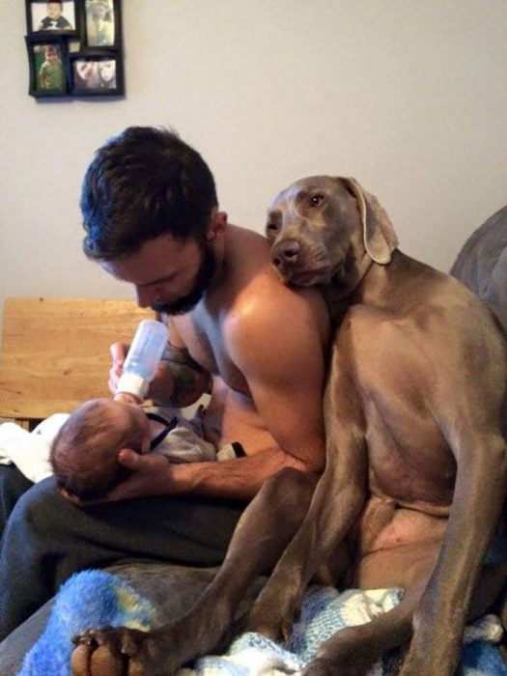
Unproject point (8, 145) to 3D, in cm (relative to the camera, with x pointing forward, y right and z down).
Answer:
(260, -83, -65)

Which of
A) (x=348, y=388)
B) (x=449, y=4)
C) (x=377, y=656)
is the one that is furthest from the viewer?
(x=449, y=4)

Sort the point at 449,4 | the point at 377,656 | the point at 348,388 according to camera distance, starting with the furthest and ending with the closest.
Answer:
1. the point at 449,4
2. the point at 348,388
3. the point at 377,656

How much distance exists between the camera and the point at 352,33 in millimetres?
2316

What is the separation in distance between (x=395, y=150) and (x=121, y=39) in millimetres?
937

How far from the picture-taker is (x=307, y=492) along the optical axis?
4.85 ft

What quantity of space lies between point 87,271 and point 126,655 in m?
1.74

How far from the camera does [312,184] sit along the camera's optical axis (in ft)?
5.11

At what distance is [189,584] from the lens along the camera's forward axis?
4.39 feet

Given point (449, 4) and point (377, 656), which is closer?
point (377, 656)

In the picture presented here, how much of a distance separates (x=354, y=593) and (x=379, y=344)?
1.47ft

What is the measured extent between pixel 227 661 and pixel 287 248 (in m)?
0.72

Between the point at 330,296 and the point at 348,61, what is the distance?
1074 millimetres

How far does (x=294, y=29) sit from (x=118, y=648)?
75.8 inches

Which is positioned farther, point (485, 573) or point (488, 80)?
point (488, 80)

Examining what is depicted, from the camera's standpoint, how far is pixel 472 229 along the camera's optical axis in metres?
2.32

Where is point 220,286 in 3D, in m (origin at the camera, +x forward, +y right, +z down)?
(1.55, -0.07, -0.10)

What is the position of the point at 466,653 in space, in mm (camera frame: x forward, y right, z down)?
(1208, 334, 494)

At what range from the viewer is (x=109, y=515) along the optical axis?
4.75 ft

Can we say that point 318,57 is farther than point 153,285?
Yes

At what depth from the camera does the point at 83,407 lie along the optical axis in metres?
1.51

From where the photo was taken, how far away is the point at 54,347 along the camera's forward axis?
2.51 metres

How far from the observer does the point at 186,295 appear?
1.54 meters
